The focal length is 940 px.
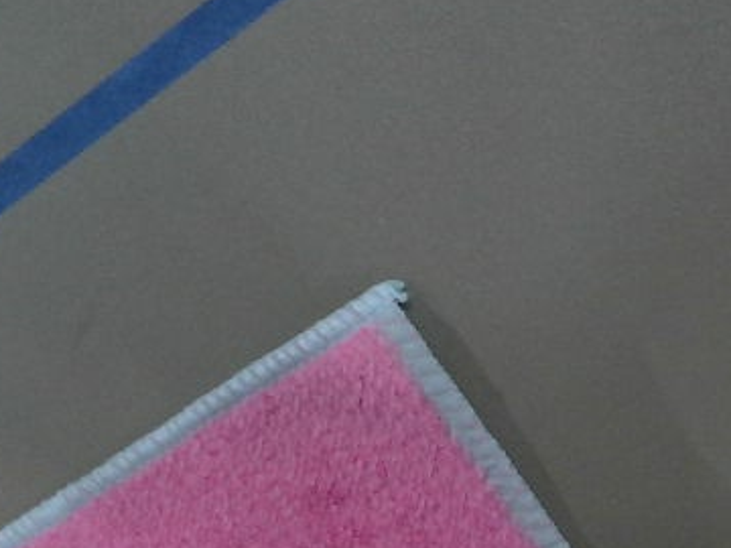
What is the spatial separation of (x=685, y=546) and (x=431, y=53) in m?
0.11

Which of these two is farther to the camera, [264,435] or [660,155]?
[264,435]

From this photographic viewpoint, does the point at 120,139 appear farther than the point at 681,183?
Yes

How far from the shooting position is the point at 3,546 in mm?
232

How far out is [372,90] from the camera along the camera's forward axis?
19.8 cm

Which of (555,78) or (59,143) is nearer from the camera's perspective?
(555,78)

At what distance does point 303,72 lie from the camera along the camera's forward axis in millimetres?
202

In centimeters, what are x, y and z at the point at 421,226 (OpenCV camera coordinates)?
(1.2, -1.0, 20.0)

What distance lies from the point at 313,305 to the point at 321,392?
0.02m

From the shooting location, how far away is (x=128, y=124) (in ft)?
0.70

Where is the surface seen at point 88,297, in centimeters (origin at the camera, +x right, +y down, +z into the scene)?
(-6.4, 0.5, 22.1)

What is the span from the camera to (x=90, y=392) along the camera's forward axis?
0.22 meters

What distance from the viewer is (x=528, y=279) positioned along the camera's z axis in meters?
0.20

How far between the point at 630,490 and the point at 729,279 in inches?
1.89

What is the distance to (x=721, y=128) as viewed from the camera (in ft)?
0.60

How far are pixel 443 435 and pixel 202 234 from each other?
0.228 feet

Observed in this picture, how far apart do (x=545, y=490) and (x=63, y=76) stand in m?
0.14

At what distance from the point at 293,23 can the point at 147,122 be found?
4.1 cm

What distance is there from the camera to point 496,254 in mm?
196

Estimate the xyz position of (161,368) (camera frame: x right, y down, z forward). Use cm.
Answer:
(-4.7, 2.1, 21.9)

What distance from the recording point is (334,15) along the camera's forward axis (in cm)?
19.8
